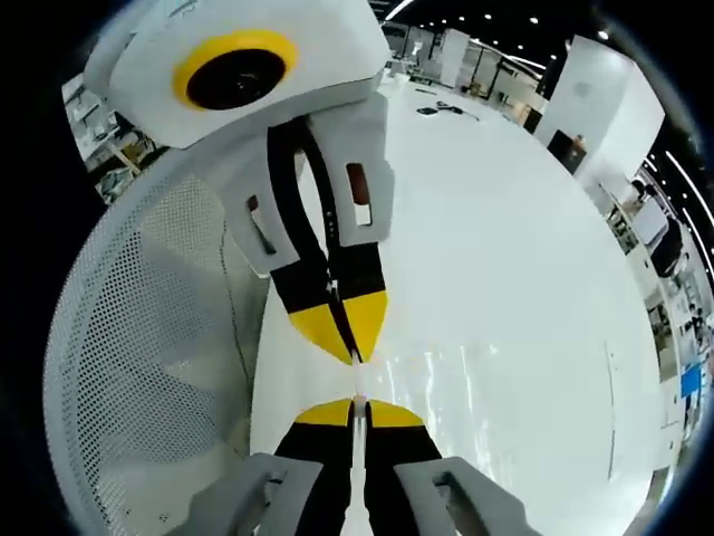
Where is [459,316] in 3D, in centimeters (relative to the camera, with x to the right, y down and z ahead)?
(11.5, 3.4, 24.8)

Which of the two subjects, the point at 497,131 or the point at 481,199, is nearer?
the point at 481,199

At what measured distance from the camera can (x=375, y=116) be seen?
0.228 feet

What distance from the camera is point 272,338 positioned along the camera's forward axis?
0.211 meters

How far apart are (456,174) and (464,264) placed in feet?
0.787

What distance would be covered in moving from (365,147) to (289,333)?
183 mm

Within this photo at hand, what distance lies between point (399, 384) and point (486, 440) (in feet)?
0.394

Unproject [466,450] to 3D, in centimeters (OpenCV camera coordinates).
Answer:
(10.8, 16.3, 17.4)

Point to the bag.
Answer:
(357, 380)

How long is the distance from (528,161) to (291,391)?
957mm

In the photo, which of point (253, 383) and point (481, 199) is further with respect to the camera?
point (481, 199)

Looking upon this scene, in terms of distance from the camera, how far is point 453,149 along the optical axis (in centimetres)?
48.1

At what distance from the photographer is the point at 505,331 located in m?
0.245

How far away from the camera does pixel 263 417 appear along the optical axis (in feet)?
0.569

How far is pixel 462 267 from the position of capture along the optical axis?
0.284 metres

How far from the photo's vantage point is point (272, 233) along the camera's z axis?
0.300 ft

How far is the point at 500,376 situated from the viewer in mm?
216

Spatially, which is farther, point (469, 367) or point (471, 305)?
point (471, 305)
